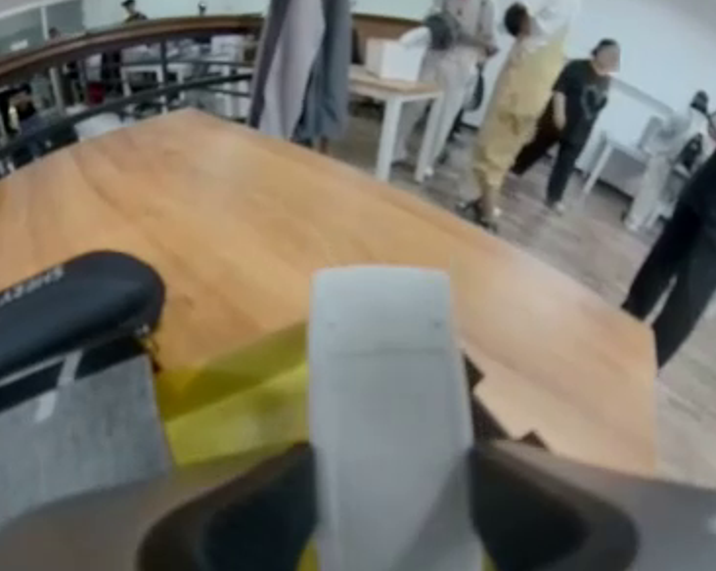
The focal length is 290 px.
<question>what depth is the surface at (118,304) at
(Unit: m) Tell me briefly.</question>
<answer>0.157 meters, roughly.</answer>
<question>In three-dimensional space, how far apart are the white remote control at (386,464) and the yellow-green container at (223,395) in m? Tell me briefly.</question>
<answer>0.116 meters</answer>
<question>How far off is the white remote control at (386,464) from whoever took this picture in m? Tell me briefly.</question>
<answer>Close to 0.088 meters.</answer>
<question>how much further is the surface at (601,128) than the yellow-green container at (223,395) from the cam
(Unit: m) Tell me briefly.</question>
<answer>Around 2.493 meters deeper.</answer>
